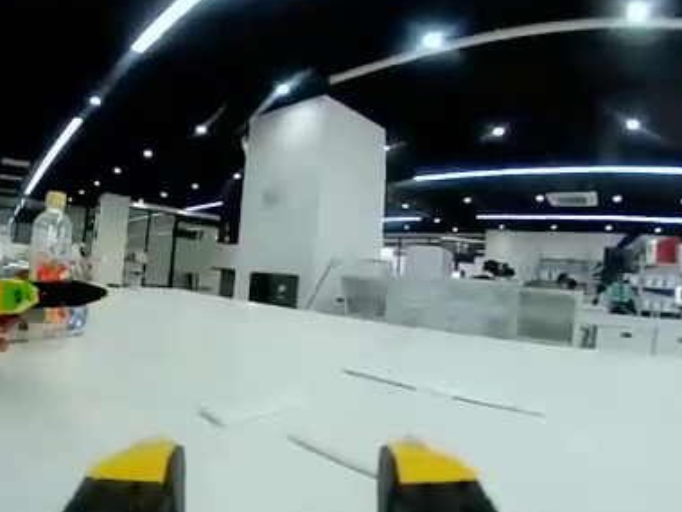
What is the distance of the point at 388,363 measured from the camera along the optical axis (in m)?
0.630

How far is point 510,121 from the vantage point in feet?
12.189

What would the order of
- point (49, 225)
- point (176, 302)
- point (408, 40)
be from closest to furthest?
point (49, 225)
point (176, 302)
point (408, 40)

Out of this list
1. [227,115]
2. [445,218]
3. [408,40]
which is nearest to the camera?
[408,40]

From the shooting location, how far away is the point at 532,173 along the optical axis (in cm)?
462.5

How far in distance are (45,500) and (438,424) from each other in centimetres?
34.3

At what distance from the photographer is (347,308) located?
109.33 inches

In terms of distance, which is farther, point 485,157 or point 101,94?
point 485,157

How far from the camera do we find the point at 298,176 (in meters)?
3.174

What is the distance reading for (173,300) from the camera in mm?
1339

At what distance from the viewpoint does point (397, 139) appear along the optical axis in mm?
4484

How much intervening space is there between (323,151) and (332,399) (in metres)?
2.881

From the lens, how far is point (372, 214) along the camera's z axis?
11.994 feet

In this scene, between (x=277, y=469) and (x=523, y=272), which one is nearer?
(x=277, y=469)

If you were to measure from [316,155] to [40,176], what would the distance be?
182.78 inches

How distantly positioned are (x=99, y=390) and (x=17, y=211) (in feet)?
22.551

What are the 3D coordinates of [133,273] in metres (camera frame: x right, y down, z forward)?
(-3.125, 0.266, 5.137)

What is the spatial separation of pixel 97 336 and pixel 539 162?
521.6 centimetres

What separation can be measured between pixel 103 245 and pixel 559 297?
18.804 ft

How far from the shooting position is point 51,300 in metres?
0.284

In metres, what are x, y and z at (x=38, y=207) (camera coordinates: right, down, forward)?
(-5.046, -0.885, 4.878)

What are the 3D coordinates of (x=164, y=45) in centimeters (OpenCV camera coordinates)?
(-143.3, -183.7, 263.1)
